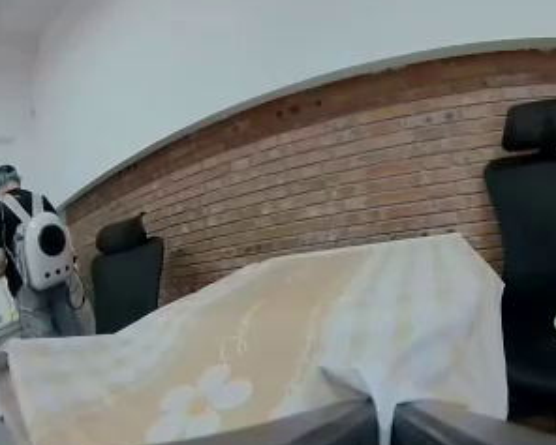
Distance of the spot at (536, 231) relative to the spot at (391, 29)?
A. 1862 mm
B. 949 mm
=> B.
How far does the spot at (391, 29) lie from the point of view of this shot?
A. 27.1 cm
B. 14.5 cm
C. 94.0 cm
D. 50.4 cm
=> C.
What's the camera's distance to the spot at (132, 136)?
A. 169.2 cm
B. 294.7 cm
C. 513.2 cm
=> A.
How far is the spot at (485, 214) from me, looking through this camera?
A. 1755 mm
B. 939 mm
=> B.
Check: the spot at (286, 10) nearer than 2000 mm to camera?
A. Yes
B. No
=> A.
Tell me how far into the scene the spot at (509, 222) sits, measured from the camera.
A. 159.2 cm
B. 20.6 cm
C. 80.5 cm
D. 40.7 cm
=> C.
